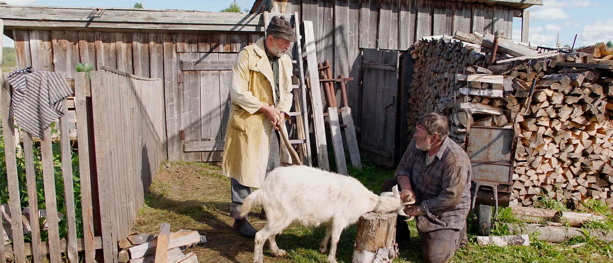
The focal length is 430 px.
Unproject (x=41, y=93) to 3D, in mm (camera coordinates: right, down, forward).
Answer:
(-1990, -285, 3236)

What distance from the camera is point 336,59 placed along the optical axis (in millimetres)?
8398

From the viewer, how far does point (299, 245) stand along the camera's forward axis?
437 centimetres

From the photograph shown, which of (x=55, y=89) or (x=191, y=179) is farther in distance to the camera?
(x=191, y=179)

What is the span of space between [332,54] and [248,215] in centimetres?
427

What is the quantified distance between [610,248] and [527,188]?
1.15m

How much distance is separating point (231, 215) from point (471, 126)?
2.83m

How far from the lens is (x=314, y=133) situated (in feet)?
24.9

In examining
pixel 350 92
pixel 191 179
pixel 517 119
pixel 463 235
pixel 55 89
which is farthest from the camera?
pixel 350 92

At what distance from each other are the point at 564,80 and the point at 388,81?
11.1 ft

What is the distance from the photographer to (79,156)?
344 centimetres

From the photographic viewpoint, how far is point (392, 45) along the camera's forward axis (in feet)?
28.7

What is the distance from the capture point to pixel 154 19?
23.4 feet

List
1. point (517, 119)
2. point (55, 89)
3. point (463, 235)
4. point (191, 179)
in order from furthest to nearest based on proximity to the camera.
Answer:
point (191, 179)
point (517, 119)
point (463, 235)
point (55, 89)

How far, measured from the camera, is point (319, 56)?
836cm

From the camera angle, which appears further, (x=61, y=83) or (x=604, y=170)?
(x=604, y=170)

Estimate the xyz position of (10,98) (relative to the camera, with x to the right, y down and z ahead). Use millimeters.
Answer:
(-2234, -247, 3254)

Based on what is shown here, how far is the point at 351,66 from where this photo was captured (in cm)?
852

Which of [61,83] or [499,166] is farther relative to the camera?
[499,166]

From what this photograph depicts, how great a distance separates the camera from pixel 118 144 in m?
4.10

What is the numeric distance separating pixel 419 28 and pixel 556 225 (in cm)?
515

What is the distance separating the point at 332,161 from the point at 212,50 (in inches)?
117

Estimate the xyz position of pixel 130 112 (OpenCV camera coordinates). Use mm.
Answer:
(-1946, -207, 4770)
